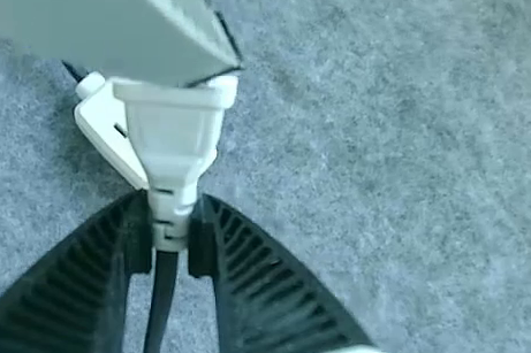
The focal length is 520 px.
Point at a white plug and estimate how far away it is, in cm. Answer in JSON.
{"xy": [100, 112], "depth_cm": 19.1}
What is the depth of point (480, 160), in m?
0.215
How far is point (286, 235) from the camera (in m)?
0.198
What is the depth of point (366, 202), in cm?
20.5
